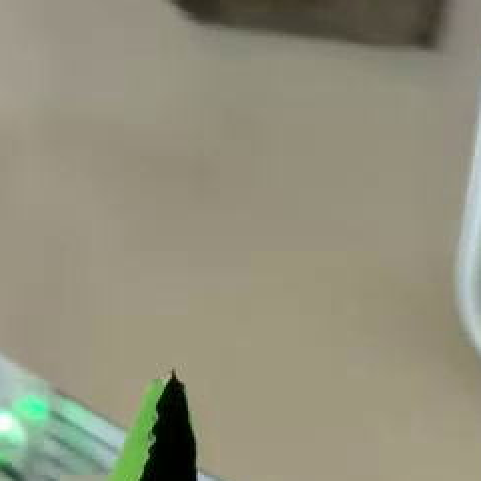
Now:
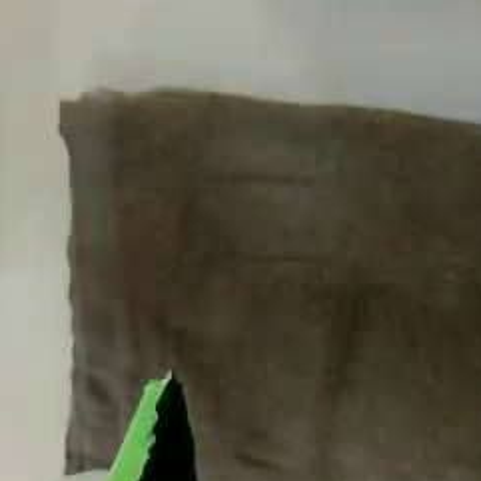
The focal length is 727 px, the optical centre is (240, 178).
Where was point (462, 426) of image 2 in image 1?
out of view
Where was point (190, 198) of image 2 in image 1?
out of view
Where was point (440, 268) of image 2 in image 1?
out of view
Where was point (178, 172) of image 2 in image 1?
out of view
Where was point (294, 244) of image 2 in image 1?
out of view
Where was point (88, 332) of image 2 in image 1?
out of view
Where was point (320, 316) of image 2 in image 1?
out of view
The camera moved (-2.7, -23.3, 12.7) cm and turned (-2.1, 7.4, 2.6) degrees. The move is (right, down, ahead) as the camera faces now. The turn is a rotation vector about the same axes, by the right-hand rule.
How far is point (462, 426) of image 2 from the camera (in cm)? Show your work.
In image 1: out of view, so can't triangulate
Depth by eye ≈ 19.6 cm
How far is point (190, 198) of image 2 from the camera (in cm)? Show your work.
In image 1: out of view, so can't triangulate
Depth by eye ≈ 23.0 cm
